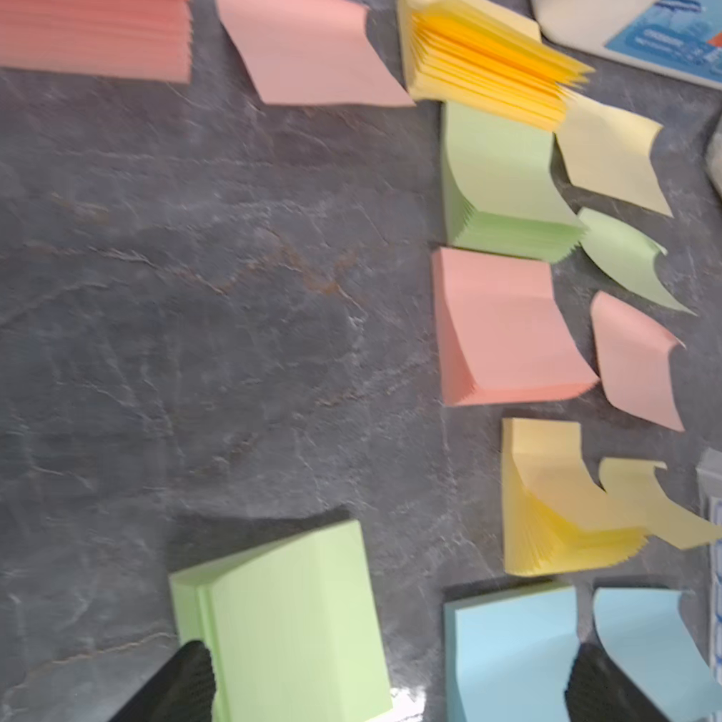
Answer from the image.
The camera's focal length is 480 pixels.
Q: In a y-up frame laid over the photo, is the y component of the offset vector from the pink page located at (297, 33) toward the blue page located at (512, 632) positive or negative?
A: negative
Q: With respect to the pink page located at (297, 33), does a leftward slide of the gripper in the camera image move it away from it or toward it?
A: toward it
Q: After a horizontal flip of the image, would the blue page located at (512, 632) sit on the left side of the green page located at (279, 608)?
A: yes
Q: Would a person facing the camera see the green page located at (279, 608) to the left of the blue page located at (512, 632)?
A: no
